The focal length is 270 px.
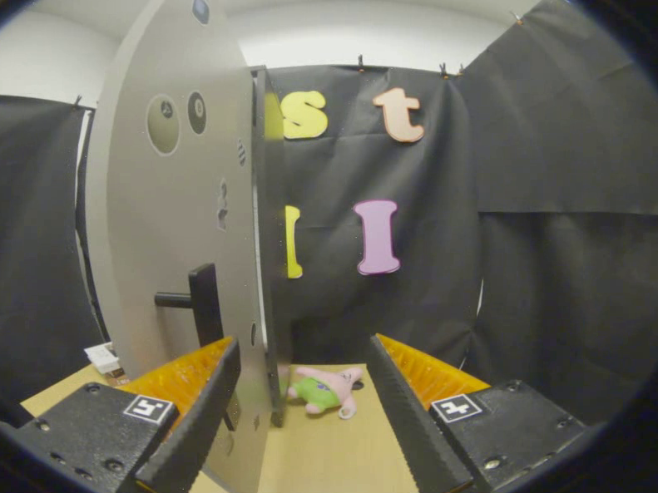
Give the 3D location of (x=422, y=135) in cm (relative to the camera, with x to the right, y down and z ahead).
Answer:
(37.0, -48.0, 90.1)

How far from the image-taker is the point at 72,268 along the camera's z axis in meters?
0.798

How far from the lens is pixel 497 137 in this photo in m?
0.749

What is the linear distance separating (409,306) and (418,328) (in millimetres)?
127

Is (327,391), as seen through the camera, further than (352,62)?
No

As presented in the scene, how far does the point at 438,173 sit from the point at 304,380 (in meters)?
0.926

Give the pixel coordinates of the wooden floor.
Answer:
[324,465]

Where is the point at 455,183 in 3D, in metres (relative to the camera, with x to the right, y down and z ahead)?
(0.493, -0.268, 0.922)

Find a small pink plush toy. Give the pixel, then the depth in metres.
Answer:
(328, 389), 0.634 metres

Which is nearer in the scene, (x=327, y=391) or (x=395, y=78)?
(x=327, y=391)

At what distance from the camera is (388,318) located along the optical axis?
1003 mm

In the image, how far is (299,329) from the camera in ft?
3.272

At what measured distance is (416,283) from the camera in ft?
3.211

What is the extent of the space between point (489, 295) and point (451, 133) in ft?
2.436

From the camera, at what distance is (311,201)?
0.943 meters

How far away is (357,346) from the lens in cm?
101.9

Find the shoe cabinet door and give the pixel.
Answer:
[174, 208]

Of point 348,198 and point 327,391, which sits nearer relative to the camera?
point 327,391

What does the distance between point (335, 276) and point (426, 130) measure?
0.732 metres

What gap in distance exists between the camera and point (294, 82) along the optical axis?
876mm
